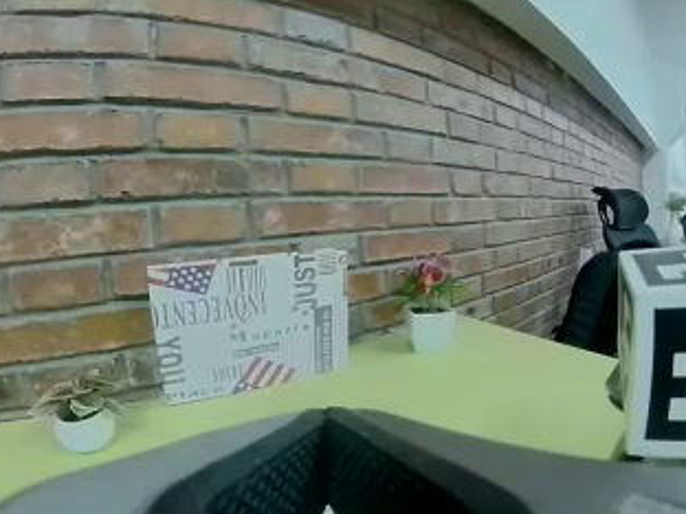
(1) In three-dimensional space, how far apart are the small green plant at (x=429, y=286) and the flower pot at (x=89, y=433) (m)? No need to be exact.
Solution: 0.46
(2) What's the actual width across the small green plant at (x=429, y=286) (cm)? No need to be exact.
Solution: 9
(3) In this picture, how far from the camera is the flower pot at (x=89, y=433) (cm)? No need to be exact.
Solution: 26
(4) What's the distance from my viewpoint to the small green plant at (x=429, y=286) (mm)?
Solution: 477
